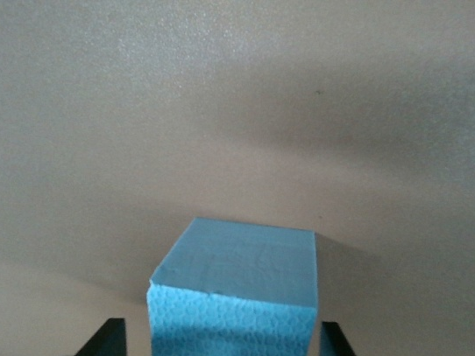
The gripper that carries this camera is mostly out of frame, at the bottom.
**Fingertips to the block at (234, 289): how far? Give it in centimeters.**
Around 6.6 centimeters.

